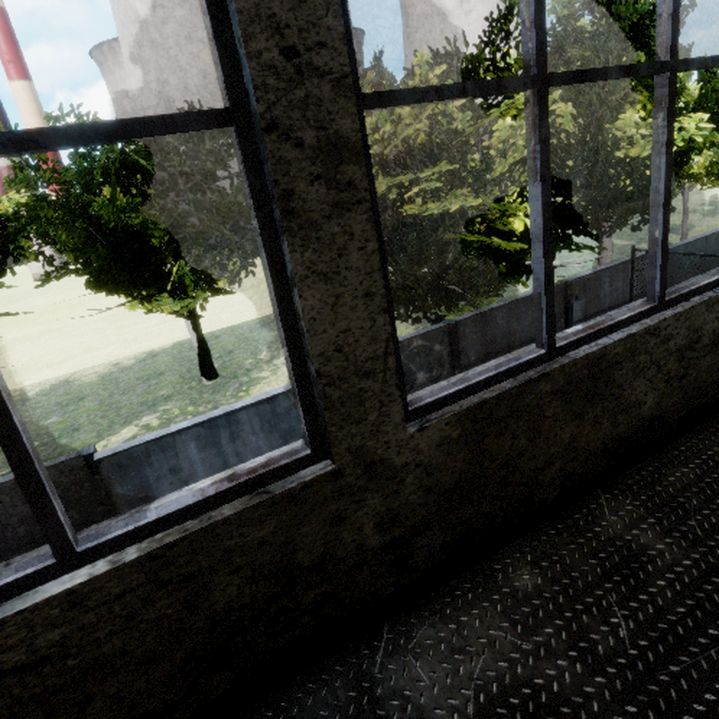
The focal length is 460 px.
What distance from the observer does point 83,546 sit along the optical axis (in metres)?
1.59

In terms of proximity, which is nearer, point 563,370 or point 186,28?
point 563,370

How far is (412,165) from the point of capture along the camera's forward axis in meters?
8.71

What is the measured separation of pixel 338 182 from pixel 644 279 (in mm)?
10287

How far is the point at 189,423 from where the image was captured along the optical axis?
6205 millimetres

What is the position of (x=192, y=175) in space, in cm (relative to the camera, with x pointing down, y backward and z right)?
(-623, -1521, -564)

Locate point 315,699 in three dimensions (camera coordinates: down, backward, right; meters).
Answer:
(1.40, -1.99, -0.18)

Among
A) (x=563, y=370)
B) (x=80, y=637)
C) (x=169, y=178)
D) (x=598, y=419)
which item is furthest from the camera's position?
(x=169, y=178)

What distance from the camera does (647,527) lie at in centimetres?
251

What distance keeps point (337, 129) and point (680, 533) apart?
8.42ft

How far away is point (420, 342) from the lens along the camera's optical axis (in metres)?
7.89

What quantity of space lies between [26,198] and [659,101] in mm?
12465

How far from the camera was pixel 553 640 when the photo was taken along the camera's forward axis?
2.05 m

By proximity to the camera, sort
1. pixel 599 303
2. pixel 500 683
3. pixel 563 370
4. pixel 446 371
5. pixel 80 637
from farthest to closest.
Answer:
pixel 599 303 → pixel 446 371 → pixel 563 370 → pixel 500 683 → pixel 80 637

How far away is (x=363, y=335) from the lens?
5.83ft

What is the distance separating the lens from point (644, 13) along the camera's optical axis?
42.2ft

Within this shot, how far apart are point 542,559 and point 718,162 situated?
985 inches

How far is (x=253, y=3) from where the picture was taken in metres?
1.30

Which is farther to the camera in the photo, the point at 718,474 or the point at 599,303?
the point at 599,303

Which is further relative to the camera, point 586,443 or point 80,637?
point 586,443

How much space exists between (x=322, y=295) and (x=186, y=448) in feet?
17.4

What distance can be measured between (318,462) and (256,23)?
1.55m

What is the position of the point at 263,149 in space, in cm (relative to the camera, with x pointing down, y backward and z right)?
(-68, -145, -31)
